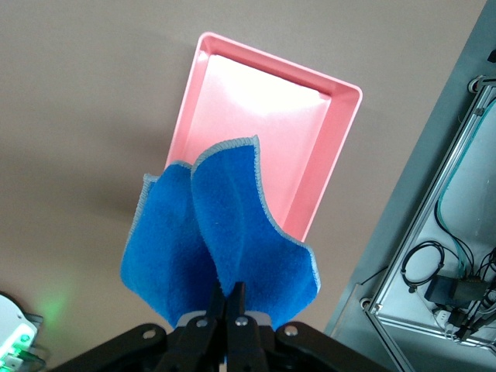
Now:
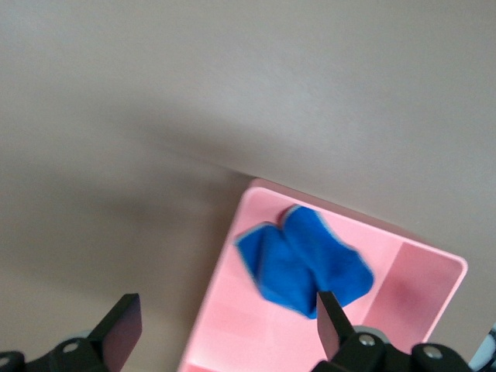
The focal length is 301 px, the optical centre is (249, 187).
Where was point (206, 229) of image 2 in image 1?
[175, 97]
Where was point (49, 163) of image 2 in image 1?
[44, 41]
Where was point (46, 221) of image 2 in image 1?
[44, 94]
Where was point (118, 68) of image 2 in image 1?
out of view
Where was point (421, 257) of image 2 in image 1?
[339, 107]
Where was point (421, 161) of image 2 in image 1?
[339, 36]
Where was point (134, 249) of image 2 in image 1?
[119, 117]
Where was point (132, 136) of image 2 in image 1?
[111, 18]
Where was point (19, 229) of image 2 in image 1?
[23, 102]
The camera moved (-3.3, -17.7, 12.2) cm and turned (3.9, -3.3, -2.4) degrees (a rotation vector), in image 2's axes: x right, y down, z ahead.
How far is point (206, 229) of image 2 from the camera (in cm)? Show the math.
In image 1: (175, 97)
Lens distortion: small
Corrected for the turn = (175, 97) rotated by (-3.9, 3.3, 2.4) degrees = (198, 117)
Parallax in y = 117 − 229 = -112 px
Pixels from centre = 117 − 187 = -70 px
Depth = (focal length × move down − pixels from centre × move ahead) ÷ parallax = (301 × (-17.7) − (-70) × 12.2) ÷ (-112) = (-5327.7 − (-854)) ÷ (-112) = -4473.7 ÷ (-112) = 39.9 cm
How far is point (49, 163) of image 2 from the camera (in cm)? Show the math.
In image 1: (44, 41)
Lens distortion: small
Corrected for the turn = (44, 41) rotated by (-3.9, 3.3, 2.4) degrees = (79, 63)
Parallax in y = 63 − 163 = -100 px
Pixels from centre = 63 − 187 = -124 px
Depth = (focal length × move down − pixels from centre × move ahead) ÷ parallax = (301 × (-17.7) − (-124) × 12.2) ÷ (-100) = (-5327.7 − (-1512.8)) ÷ (-100) = -3814.9 ÷ (-100) = 38.1 cm
